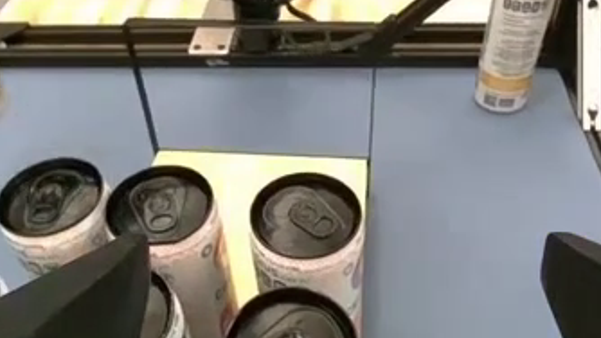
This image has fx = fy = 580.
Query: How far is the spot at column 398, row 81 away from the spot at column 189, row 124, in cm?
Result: Close to 25.0 cm.
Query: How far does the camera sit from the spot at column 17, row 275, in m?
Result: Somewhere near 0.506 m.
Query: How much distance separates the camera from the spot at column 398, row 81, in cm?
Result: Approximately 69.3 cm.
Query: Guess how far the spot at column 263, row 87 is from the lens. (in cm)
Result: I'd estimate 69.5 cm.
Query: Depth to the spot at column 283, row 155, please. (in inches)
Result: Roughly 23.8 in.
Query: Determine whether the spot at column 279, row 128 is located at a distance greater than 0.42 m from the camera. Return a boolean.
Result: True
